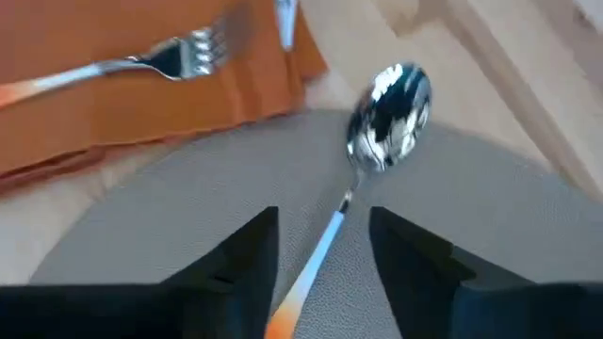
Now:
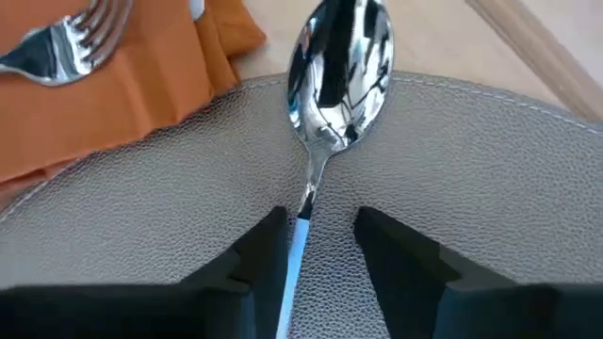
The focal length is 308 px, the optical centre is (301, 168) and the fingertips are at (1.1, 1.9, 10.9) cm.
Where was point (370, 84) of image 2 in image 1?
[408, 131]
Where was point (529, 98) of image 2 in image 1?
[523, 158]
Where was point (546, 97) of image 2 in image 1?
[535, 159]
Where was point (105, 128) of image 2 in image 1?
[208, 116]
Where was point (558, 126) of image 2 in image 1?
[540, 181]
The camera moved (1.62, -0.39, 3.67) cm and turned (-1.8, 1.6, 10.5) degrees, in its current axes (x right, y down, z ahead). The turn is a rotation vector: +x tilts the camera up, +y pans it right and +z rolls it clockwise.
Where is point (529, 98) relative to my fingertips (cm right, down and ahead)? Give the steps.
Match in image 1: (523, 158)
Lens distortion: small
With the camera's turn undone = (523, 158) rotated by (1.8, -1.6, -10.5) degrees = (505, 110)
Shift in x = 505 − 529 = -24 px
Pixels from centre = 505 − 301 = 204 px
Depth = (focal length × move right − pixels from centre × move ahead) ÷ shift = (308 × 1.62 − 204 × 3.67) ÷ (-24) = (498.96 − 748.68) ÷ (-24) = -249.72 ÷ (-24) = 10.4 cm
Right of the camera = (x − centre x) × depth ÷ focal length = (529 − 301) × 10.4 ÷ 308 = 7.7 cm
Down from the camera = (y − centre y) × depth ÷ focal length = (98 − 168) × 10.4 ÷ 308 = -2.4 cm
From the fingertips = (right, down, depth) − fingertips = (7.7, -2.4, 10.4) − (1.1, 1.9, 10.9) = (6.6, -4.3, -0.5) cm
Between the fingers? no
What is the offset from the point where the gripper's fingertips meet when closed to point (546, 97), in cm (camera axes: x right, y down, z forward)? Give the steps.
Match in image 1: (535, 159)
Lens distortion: small
With the camera's turn undone = (535, 159) rotated by (1.8, -1.6, -10.5) degrees = (516, 109)
Shift in x = 516 − 546 = -30 px
Pixels from centre = 516 − 301 = 215 px
Depth = (focal length × move right − pixels from centre × move ahead) ÷ shift = (308 × 1.62 − 215 × 3.67) ÷ (-30) = (498.96 − 789.05) ÷ (-30) = -290.09 ÷ (-30) = 9.7 cm
Right of the camera = (x − centre x) × depth ÷ focal length = (546 − 301) × 9.7 ÷ 308 = 7.7 cm
Down from the camera = (y − centre y) × depth ÷ focal length = (97 − 168) × 9.7 ÷ 308 = -2.2 cm
From the fingertips = (right, down, depth) − fingertips = (7.7, -2.2, 9.7) − (1.1, 1.9, 10.9) = (6.6, -4.1, -1.2) cm
Between the fingers? no
